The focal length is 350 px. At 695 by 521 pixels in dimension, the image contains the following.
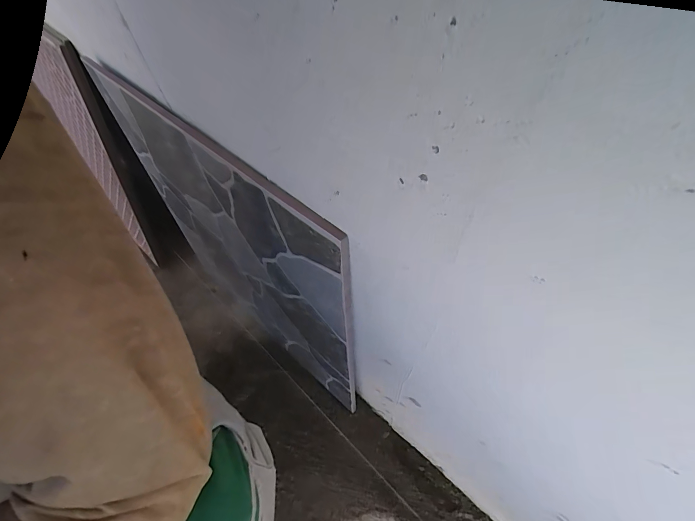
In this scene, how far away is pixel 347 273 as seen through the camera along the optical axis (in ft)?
0.829

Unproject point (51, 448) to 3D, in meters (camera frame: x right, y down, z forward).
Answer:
(-0.125, 0.080, 0.149)

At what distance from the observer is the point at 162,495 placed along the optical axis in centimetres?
19.2

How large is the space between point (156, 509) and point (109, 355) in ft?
0.322

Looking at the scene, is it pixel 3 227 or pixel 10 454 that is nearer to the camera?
pixel 3 227

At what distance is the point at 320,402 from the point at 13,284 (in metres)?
0.462

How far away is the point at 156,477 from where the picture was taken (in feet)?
0.596

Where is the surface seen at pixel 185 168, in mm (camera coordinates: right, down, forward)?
(-165, -94, 358)

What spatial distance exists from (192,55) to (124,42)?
0.340ft

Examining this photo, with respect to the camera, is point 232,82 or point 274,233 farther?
point 274,233

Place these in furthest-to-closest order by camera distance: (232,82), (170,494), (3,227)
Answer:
(232,82)
(170,494)
(3,227)

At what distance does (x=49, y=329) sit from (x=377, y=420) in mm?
471

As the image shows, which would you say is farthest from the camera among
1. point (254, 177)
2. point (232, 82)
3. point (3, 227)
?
point (254, 177)

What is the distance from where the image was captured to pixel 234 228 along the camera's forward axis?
1.200 ft

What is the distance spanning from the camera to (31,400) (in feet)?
0.463

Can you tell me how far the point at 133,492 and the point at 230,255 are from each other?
31.1cm

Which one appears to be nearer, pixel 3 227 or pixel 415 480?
pixel 3 227

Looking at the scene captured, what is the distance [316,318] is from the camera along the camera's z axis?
0.352 m

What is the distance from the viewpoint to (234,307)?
26.04 inches

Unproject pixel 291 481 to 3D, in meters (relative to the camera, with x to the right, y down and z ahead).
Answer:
(-0.074, 0.293, 0.468)

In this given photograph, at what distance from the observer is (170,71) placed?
276 mm

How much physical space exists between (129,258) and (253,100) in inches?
4.73

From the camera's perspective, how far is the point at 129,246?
0.173 m
